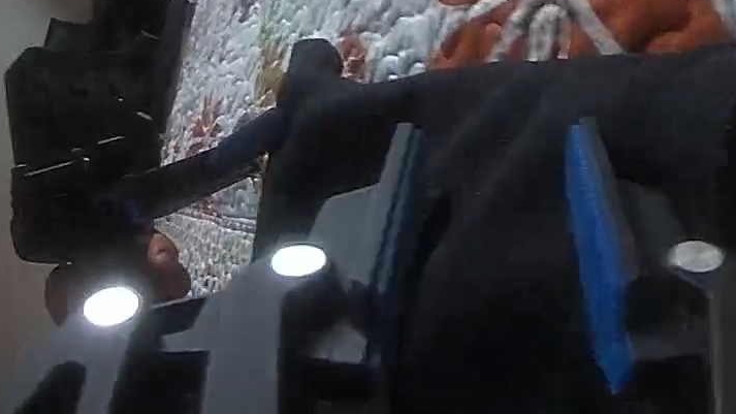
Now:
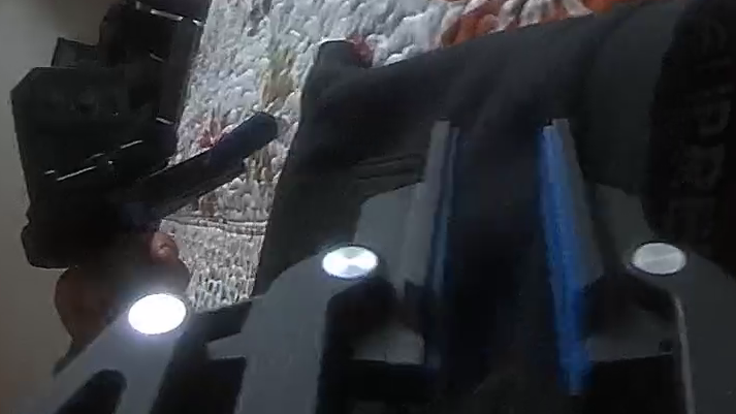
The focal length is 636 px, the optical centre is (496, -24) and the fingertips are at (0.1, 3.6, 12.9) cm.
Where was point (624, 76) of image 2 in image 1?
[681, 136]
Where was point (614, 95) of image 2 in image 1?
[671, 153]
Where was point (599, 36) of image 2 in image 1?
[650, 89]
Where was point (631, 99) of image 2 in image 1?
[691, 160]
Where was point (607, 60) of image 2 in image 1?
[661, 116]
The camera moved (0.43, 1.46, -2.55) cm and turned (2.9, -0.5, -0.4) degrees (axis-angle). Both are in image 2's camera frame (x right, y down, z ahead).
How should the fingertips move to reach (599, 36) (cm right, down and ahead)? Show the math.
Match in image 1: (650, 89)
Lens distortion: small
With the camera's turn undone = (650, 89) rotated by (-2.9, 0.5, 0.4) degrees = (657, 124)
Disparity in y = 124 - 36 = 88 px
Pixels from centre = 124 - (-24) = 148 px
Depth = (focal length * move down - pixels from centre * move ahead) / disparity = (636 * 1.46 - 148 * (-2.55)) / 88 = (928.56 - (-377.4)) / 88 = 1305.96 / 88 = 14.8 cm
Right of the camera = (x - centre x) * depth / focal length = (599 - 496) * 14.8 / 636 = 2.4 cm
Down from the camera = (y - centre y) * depth / focal length = (36 - (-24)) * 14.8 / 636 = 1.4 cm
From the fingertips = (right, down, depth) - fingertips = (2.4, 1.4, 14.8) - (0.1, 3.6, 12.9) = (2.3, -2.2, 1.9) cm
Between the fingers? no
